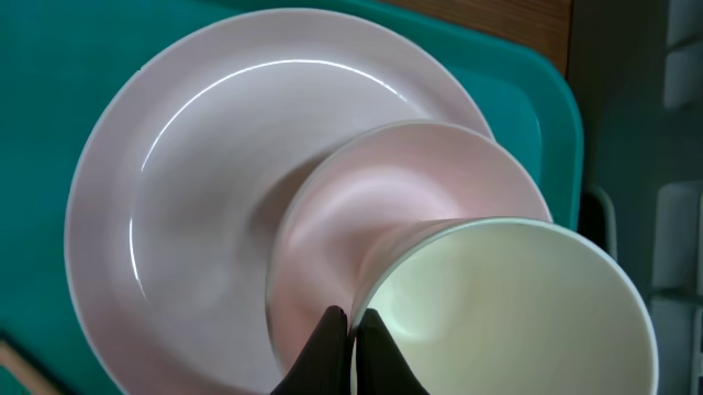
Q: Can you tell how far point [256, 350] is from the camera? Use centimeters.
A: Its depth is about 15.7 cm.
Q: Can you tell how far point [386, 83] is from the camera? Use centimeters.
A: Its depth is about 17.4 cm.
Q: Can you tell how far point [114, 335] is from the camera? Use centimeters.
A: Its depth is about 13.1 cm.
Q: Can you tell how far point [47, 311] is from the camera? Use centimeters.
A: Its depth is about 13.8 cm.
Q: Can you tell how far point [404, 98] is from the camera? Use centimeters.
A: Its depth is about 17.7 cm.
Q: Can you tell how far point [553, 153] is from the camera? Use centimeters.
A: Its depth is about 20.5 cm.
